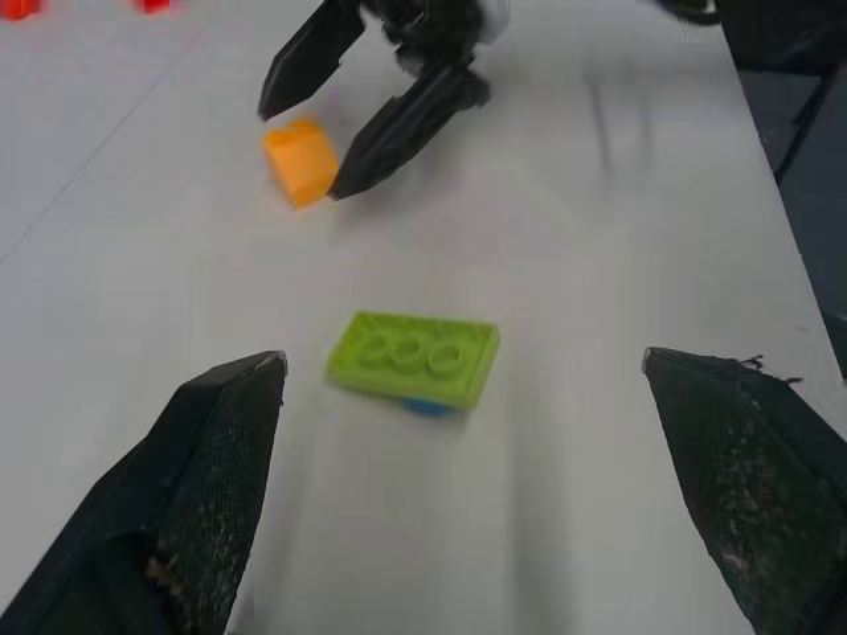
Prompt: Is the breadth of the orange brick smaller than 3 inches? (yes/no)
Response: yes

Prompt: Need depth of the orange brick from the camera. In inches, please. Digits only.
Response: 10.4

